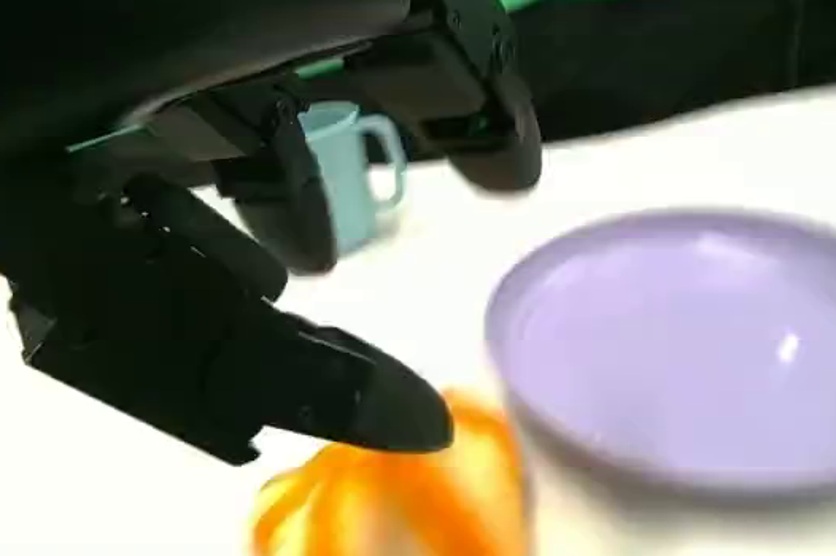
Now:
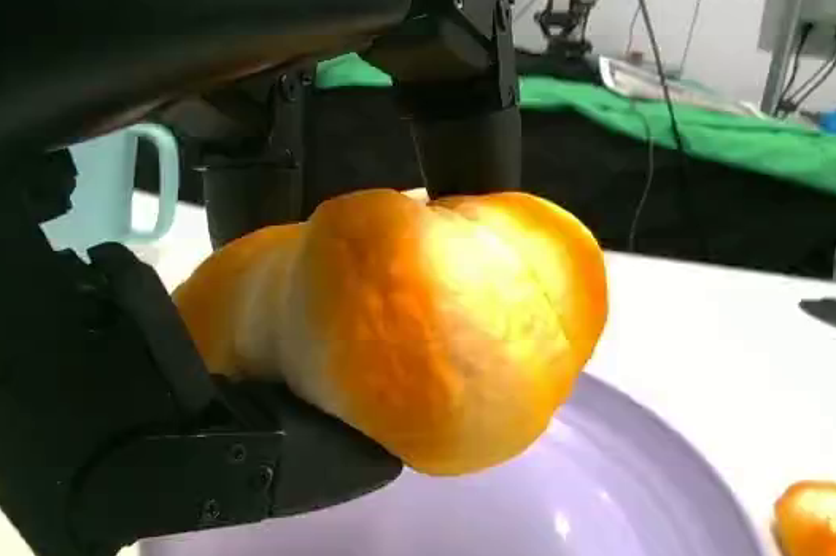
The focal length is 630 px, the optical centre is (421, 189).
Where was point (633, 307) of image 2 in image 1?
[803, 147]
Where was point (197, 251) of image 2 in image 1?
[419, 201]
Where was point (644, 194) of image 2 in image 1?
[795, 28]
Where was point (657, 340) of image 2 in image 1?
[831, 172]
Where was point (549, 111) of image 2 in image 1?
out of view
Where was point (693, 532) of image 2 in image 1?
out of view
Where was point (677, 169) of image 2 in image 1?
out of view
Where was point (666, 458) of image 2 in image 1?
out of view
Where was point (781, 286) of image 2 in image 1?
out of view
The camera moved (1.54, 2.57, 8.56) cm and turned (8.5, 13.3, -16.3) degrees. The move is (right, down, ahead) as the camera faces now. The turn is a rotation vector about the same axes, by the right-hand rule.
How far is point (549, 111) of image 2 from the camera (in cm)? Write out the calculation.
In image 1: out of view, so can't triangulate
Estimated depth: about 77.3 cm
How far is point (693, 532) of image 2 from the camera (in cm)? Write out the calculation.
In image 1: out of view, so can't triangulate
Estimated depth: about 22.0 cm
